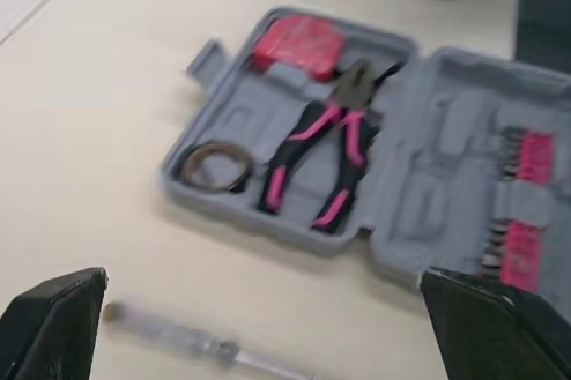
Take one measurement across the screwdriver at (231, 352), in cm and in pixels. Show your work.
Real size ≈ 1.4 cm
Opposite edges: (226, 368), (236, 341)
Size in the image = √((236 − 226)² + (368 − 341)²) = 29 px
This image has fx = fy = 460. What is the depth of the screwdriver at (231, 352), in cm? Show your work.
Depth = focal length × real size / size in the image = 460 × 1.4 / 29 = 22.2 cm
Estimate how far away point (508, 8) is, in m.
0.395
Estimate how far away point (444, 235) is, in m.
0.260
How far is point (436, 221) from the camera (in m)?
0.256
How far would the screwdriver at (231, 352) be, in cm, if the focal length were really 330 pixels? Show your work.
Depth = focal length × real size / size in the image = 330 × 1.4 / 29 = 15.9 cm
